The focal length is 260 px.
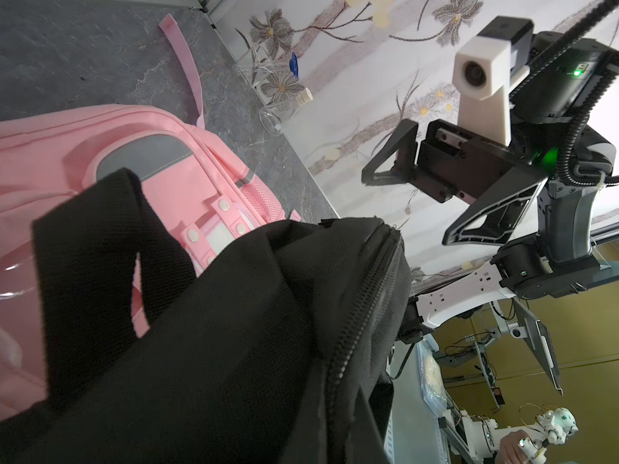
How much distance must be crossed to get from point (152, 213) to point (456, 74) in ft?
0.693

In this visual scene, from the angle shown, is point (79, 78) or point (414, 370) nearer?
point (79, 78)

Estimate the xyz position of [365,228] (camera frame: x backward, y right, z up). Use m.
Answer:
(-0.108, 0.024, 0.001)

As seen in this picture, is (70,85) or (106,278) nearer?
(106,278)

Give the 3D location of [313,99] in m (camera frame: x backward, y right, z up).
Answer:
(-0.670, 0.013, 0.321)

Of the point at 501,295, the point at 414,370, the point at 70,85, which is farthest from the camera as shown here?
the point at 414,370

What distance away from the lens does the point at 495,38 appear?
0.160 metres

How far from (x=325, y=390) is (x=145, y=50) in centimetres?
47.2

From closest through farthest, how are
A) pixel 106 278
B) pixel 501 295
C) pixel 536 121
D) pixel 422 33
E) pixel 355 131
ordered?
pixel 106 278 < pixel 536 121 < pixel 501 295 < pixel 422 33 < pixel 355 131

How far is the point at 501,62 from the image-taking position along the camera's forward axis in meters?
0.156

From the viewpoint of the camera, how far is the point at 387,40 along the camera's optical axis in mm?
562

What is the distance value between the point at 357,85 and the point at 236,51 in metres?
0.300

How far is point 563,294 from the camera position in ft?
1.255

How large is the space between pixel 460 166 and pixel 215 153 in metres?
0.288

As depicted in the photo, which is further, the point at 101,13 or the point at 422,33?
the point at 422,33

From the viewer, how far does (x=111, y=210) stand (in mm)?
101

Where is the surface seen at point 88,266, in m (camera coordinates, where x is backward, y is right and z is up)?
(-0.095, -0.073, -0.011)

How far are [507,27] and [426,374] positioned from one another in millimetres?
919

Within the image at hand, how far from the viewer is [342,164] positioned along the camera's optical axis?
0.757 meters

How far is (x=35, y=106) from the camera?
0.256 meters

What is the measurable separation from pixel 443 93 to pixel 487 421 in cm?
120.0

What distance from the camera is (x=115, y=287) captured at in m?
0.101

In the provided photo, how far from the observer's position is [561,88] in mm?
193
